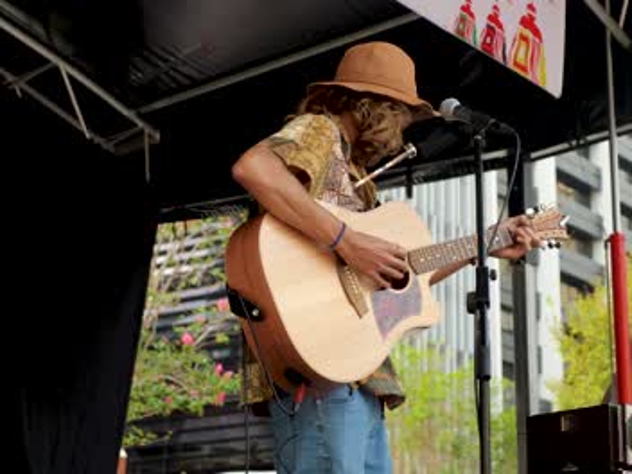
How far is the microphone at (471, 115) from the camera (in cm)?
315.8
